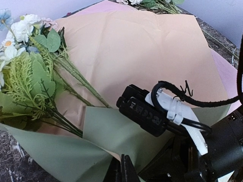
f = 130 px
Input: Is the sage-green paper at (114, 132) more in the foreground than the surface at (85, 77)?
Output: Yes.
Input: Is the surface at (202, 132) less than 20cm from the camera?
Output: Yes.
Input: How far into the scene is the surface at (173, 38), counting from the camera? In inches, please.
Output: 10.9in.
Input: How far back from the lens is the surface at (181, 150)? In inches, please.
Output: 4.2in.
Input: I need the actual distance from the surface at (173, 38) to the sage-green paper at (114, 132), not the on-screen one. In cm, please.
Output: 25.4cm.
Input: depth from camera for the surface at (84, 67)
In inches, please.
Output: 9.9in.
